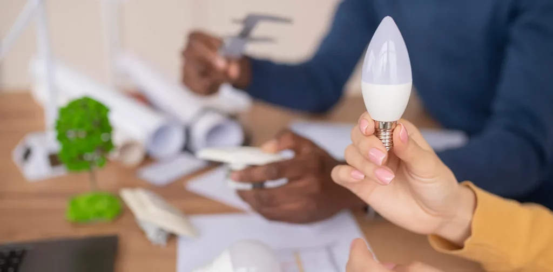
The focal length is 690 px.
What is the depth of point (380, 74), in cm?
56.5
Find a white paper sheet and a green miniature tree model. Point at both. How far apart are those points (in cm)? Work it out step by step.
White paper sheet: pixel (343, 136), depth ≈ 101.8 cm
Green miniature tree model: pixel (87, 155), depth ≈ 80.9 cm
Difference across the image ≈ 32.3 cm
Depth difference = 101.8 − 80.9 = 20.9 cm
Total distance = √(difference across the image² + depth difference²) = √(32.3² + 20.9²) = 38.5 cm
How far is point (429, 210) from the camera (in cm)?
68.4
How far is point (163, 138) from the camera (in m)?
0.980
